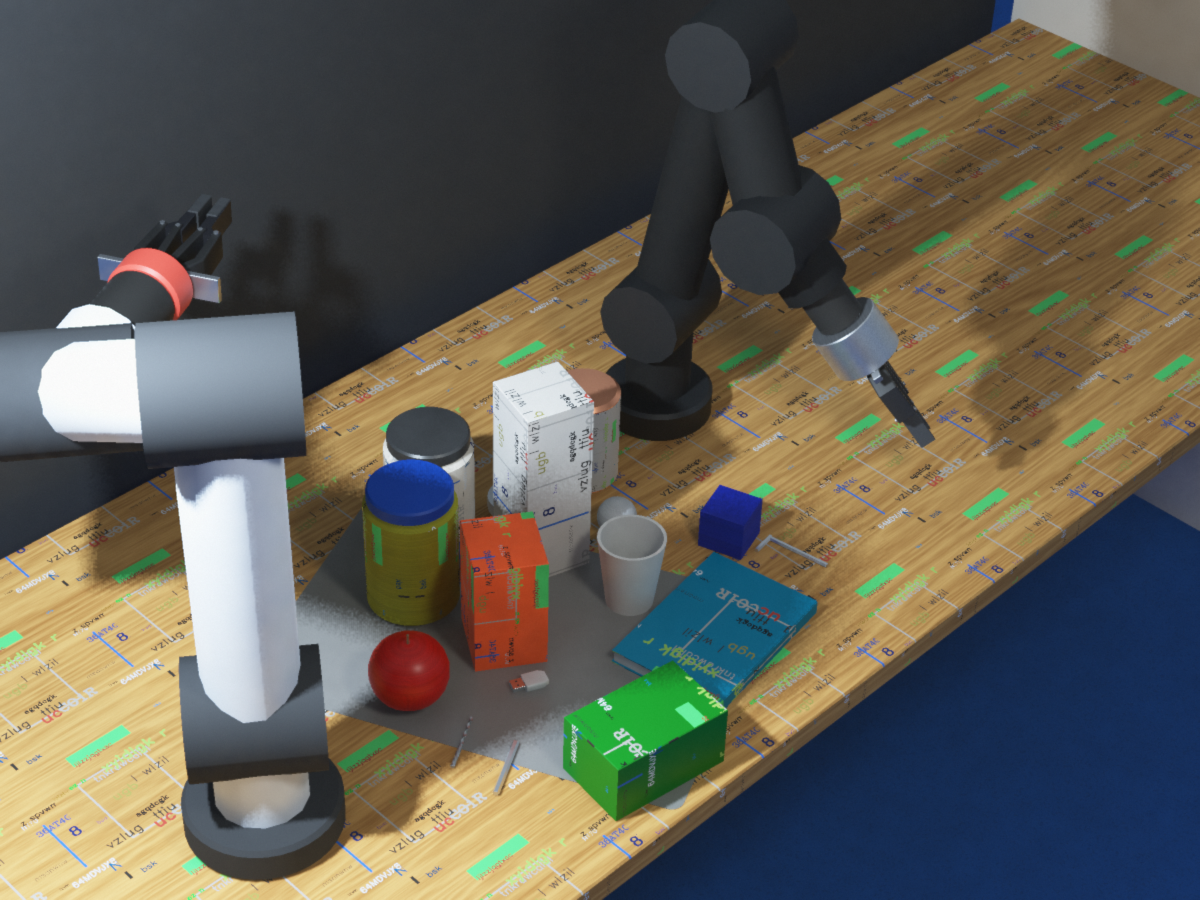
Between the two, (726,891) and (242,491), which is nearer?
(242,491)

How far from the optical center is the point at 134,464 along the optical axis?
91.56 inches

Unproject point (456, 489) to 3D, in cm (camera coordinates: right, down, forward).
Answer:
(-13.8, 3.8, 215.8)

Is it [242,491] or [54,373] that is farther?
[54,373]

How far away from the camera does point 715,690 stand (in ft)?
6.687

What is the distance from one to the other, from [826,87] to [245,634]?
1.463 metres

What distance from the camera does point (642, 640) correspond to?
2.087 m

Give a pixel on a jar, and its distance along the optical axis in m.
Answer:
[411,542], 2.042 m

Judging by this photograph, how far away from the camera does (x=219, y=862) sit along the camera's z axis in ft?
6.116

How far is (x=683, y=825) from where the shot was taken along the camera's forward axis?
6.386 feet

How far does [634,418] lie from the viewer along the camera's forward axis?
2326 millimetres

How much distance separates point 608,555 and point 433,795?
286 millimetres

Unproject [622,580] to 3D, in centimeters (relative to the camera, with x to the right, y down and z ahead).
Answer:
(2.1, 12.2, 209.9)

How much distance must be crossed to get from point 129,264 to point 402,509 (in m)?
0.327

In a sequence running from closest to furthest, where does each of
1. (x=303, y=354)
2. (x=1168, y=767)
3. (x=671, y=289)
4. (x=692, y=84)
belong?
(x=692, y=84), (x=671, y=289), (x=303, y=354), (x=1168, y=767)

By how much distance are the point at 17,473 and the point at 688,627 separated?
2.234 feet

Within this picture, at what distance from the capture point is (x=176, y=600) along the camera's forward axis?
7.005ft

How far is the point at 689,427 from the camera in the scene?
2340 millimetres
